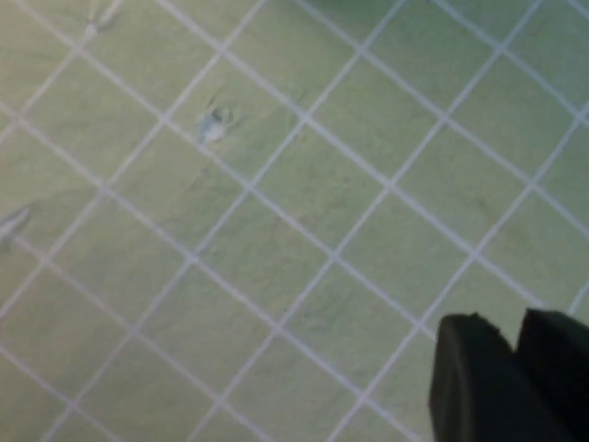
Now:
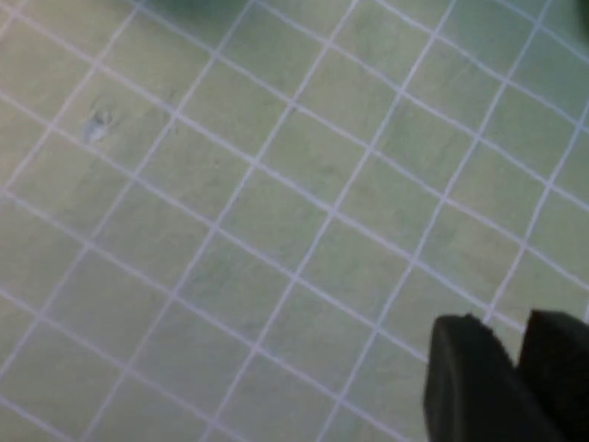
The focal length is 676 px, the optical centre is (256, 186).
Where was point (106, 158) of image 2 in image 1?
[221, 162]
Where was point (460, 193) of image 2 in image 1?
out of view
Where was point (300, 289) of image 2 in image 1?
[422, 338]
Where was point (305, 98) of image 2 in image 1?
[461, 113]
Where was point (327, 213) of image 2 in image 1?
[467, 255]
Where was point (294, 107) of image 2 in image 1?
[446, 123]
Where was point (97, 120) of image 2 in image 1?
[215, 117]
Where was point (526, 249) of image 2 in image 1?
out of view
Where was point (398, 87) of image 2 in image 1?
[576, 112]
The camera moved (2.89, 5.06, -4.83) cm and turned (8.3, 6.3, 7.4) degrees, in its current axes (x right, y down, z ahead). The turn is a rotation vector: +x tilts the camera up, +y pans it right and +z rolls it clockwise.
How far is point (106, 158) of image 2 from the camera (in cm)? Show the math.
Match in image 1: (221, 162)
Lens distortion: small
With the camera's turn undone = (221, 162) rotated by (-8.3, -6.3, -7.4) degrees = (149, 270)
Disparity in y = 270 − 158 = 112 px
Pixels from centre = 270 − 186 = 84 px
Depth = (focal length × move down − pixels from centre × move ahead) / disparity = (676 × 5.06 − 84 × (-4.83)) / 112 = (3420.56 − (-405.72)) / 112 = 3826.28 / 112 = 34.2 cm
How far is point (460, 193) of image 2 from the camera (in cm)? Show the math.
Match in image 1: out of view, so can't triangulate
Depth by eye ≈ 36.4 cm
